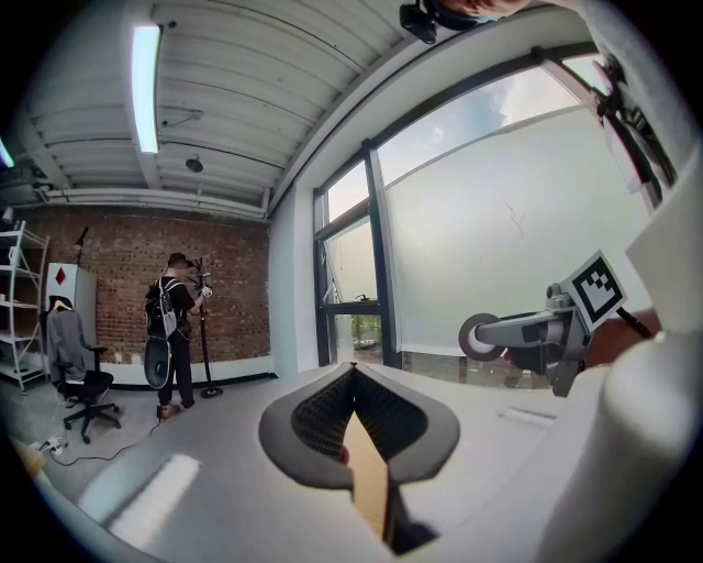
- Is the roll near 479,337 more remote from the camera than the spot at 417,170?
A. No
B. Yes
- A
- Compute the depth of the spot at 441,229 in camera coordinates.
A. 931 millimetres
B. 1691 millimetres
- A
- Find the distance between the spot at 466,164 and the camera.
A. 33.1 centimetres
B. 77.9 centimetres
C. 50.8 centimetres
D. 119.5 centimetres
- B
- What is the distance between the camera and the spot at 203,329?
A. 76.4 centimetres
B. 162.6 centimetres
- B
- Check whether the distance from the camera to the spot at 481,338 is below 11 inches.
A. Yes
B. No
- A
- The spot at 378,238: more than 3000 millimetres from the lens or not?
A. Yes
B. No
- B
